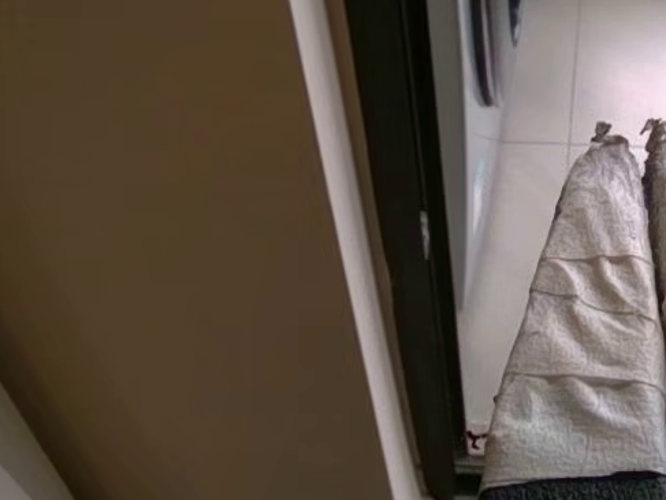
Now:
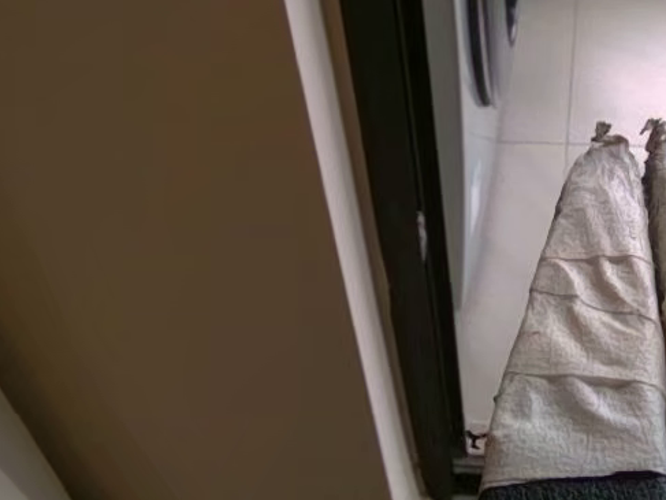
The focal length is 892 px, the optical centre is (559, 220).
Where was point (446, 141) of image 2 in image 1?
[449, 141]
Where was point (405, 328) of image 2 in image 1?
[407, 327]
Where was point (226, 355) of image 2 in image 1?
[228, 353]
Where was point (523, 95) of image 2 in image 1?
[525, 95]
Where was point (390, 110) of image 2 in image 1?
[393, 109]
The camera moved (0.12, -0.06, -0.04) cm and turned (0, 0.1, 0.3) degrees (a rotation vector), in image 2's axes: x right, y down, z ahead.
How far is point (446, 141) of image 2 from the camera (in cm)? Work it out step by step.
In image 1: (449, 141)
Lens distortion: small
Corrected for the turn = (449, 141) rotated by (0, -0.1, -0.3) degrees = (447, 142)
Parallax in x = 447 - 446 = 1 px, too small to triangulate
Depth ≈ 97.2 cm
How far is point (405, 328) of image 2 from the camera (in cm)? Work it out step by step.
In image 1: (407, 327)
Lens distortion: small
Corrected for the turn = (407, 327) rotated by (0, -0.1, -0.3) degrees = (406, 328)
Parallax in x = 406 - 405 = 1 px, too small to triangulate
Depth ≈ 72.9 cm
